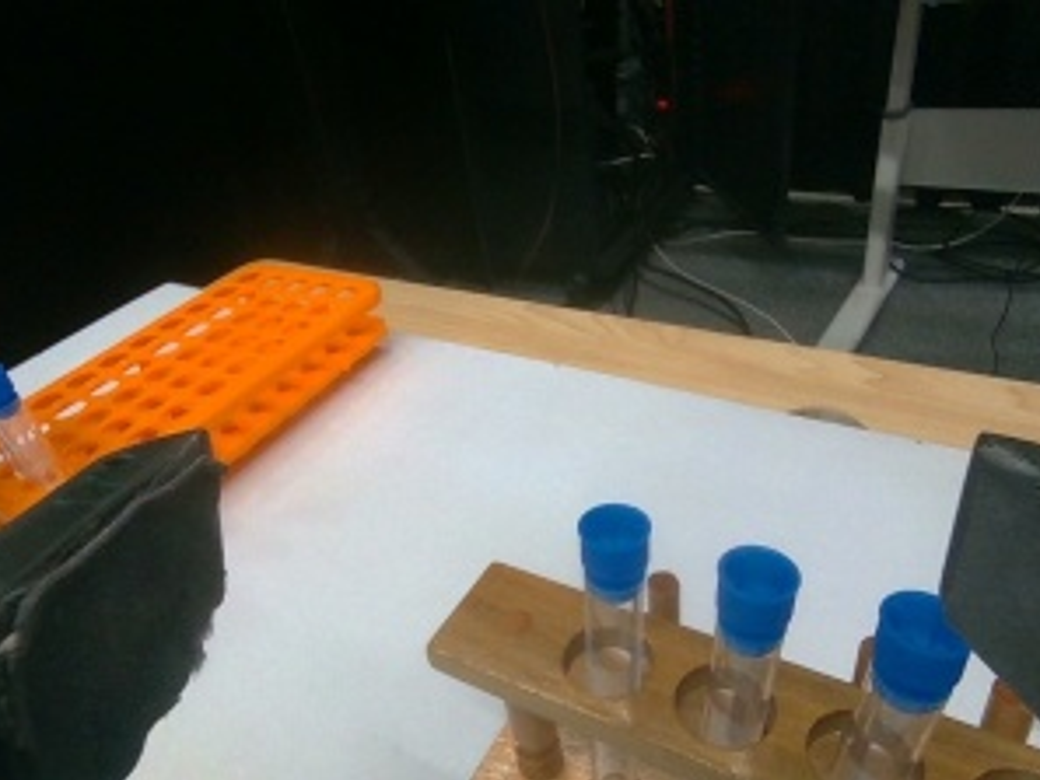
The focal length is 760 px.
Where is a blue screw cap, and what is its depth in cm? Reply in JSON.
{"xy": [919, 641], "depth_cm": 13.6}
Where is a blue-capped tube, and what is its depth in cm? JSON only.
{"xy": [614, 526], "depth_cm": 17.2}
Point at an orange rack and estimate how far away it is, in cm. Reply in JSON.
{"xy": [229, 365], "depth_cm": 42.7}
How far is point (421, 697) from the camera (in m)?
0.288
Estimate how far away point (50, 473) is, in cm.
34.7
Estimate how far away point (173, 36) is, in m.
1.304
